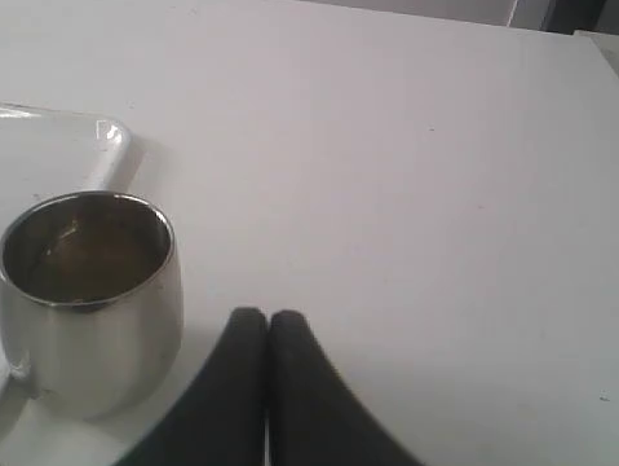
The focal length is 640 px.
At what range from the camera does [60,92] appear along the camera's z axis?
50.1 cm

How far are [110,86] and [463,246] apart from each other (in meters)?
0.31

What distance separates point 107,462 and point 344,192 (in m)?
0.23

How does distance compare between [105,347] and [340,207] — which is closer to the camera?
[105,347]

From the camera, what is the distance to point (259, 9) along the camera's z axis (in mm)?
681

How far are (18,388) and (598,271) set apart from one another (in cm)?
33.4

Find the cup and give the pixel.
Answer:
(89, 299)

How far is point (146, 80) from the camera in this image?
1.743 ft

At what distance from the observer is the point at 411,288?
377 millimetres

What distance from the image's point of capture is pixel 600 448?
0.31m

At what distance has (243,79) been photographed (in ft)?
1.81

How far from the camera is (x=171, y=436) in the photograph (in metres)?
0.08

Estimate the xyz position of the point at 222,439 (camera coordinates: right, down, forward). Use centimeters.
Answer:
(-1.0, 2.4, 7.7)

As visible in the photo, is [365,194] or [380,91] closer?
[365,194]

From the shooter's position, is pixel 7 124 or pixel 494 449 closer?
pixel 494 449

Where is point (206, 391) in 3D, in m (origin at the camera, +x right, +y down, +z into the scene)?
(-0.014, 0.022, 0.088)

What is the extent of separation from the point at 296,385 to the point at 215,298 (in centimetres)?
26.7

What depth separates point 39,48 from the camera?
1.827 ft
